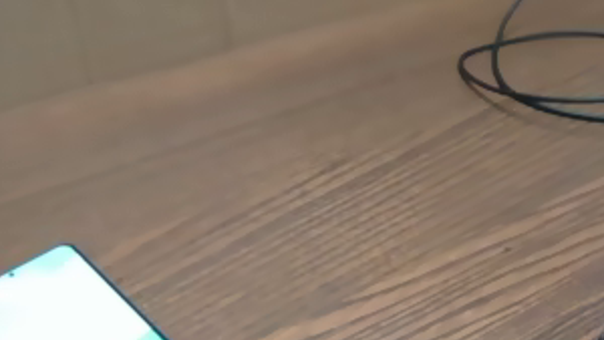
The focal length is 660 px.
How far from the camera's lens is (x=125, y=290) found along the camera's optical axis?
372 millimetres

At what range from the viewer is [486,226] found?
15.84 inches

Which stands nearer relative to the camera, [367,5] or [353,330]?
[353,330]

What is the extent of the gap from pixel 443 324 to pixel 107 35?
40.9cm

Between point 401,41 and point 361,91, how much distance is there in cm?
12.1

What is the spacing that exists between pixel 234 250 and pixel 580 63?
376 mm

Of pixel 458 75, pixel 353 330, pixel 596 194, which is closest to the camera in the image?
pixel 353 330

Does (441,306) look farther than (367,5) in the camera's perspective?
No

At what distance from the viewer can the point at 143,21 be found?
0.603m

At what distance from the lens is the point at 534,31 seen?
65.2 cm

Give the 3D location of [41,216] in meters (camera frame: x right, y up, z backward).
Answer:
(-0.174, -0.031, -0.437)

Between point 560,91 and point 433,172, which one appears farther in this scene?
point 560,91

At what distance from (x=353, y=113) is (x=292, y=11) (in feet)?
0.655

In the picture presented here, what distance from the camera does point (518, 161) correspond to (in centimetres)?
45.7

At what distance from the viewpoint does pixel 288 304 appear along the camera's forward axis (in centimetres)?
35.7

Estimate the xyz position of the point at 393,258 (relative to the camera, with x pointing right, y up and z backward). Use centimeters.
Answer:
(5.3, -5.0, -38.3)

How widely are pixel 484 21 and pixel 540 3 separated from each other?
0.083 metres

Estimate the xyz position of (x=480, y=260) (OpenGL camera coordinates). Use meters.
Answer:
(0.101, -0.051, -0.377)

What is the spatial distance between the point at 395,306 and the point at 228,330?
88mm

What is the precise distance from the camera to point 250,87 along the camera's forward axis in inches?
23.02

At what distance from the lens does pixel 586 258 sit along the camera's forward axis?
0.373 m

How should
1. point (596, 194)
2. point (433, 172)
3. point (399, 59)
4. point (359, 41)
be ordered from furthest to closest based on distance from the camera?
1. point (359, 41)
2. point (399, 59)
3. point (433, 172)
4. point (596, 194)

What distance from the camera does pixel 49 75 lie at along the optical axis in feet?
1.903
